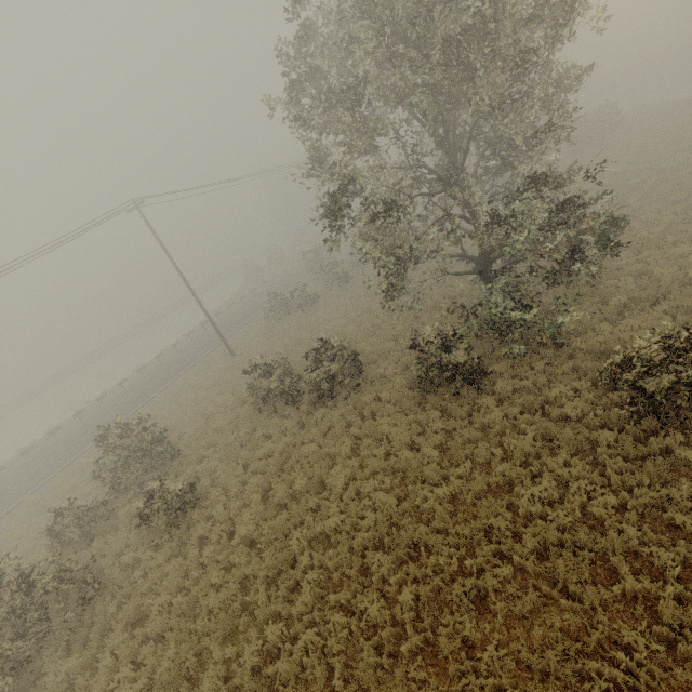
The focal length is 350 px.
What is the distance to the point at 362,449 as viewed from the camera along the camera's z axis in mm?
12516

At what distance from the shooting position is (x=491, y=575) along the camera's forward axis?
7.39m

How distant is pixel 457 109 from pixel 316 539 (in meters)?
15.0

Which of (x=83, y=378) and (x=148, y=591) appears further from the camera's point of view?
(x=83, y=378)

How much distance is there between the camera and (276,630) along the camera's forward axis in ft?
27.5

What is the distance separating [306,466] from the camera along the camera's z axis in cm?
1295

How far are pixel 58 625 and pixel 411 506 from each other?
11978mm

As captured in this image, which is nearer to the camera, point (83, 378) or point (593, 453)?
point (593, 453)

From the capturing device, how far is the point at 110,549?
44.9 ft

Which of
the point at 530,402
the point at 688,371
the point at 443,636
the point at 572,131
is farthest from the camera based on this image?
the point at 572,131

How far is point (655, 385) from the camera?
26.5ft

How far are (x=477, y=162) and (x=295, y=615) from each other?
1573 centimetres

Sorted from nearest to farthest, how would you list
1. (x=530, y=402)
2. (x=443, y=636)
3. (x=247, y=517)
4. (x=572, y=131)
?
(x=443, y=636) < (x=530, y=402) < (x=247, y=517) < (x=572, y=131)

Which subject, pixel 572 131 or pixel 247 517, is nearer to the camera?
pixel 247 517

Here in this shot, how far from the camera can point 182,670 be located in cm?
835

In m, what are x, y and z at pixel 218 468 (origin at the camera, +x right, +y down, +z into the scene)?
(-5.51, 5.32, 15.00)

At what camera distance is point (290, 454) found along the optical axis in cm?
1427

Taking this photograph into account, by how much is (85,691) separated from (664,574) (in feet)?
45.8

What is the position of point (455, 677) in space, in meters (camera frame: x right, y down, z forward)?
(2.05, 6.20, 6.47)

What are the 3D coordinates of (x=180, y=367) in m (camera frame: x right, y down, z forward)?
(-14.48, 1.84, 30.19)
